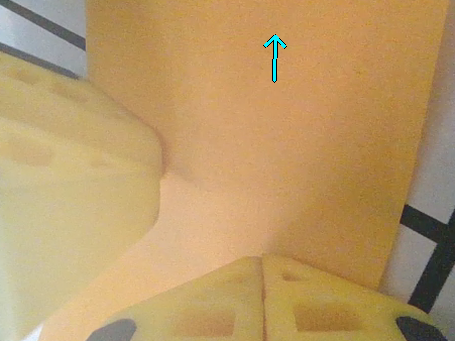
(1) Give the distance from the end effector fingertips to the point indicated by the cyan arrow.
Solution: 5.5 centimeters
